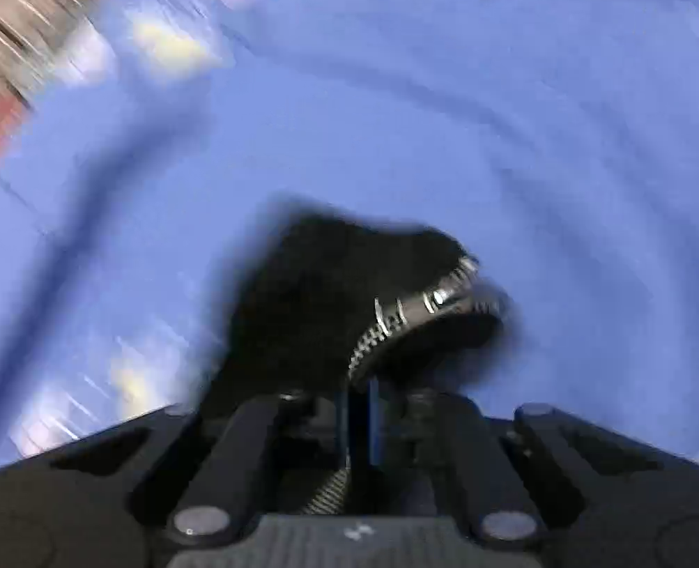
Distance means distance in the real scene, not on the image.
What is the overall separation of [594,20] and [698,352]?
17.6cm

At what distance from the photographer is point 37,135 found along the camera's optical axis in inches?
19.38

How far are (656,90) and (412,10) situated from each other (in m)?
0.19

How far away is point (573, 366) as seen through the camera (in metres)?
0.15

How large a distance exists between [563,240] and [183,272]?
252 mm

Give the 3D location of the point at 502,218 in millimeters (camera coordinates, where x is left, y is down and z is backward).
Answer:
(-60, -25, -197)

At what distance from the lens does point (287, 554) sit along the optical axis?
0.179 feet

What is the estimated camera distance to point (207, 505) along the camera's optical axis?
0.06 meters

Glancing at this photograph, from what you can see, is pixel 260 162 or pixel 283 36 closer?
pixel 260 162

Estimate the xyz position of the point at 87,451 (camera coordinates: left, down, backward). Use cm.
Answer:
(4.3, 2.8, -7.5)

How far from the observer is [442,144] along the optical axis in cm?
24.0

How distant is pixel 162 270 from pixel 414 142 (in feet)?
0.68

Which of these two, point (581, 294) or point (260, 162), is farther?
point (260, 162)

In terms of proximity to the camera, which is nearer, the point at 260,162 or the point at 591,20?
the point at 591,20

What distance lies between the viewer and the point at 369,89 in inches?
12.02

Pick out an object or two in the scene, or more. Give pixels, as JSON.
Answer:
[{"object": "zipper", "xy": [427, 300]}]

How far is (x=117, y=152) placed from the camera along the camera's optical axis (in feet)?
1.46

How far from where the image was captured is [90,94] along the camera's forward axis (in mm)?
475
